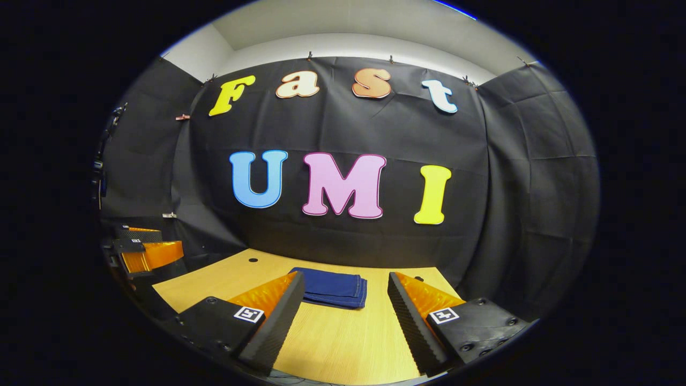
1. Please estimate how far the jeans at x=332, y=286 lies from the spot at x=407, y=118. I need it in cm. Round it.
93cm
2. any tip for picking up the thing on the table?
Grip the folded fabric through all its layers and lift slowly so it doesn't unfold.
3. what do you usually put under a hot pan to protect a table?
A trivet
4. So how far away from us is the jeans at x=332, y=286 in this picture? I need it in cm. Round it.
61cm
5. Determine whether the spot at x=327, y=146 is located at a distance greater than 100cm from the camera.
No
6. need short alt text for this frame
Gripper facing folded blue fabric on table
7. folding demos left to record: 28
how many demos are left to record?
28 demos
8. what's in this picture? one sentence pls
A fisheye view of a gripper's two open jaws over a light wooden table with a folded dark blue cloth item, in front of a black curtain with colorful letters on it.
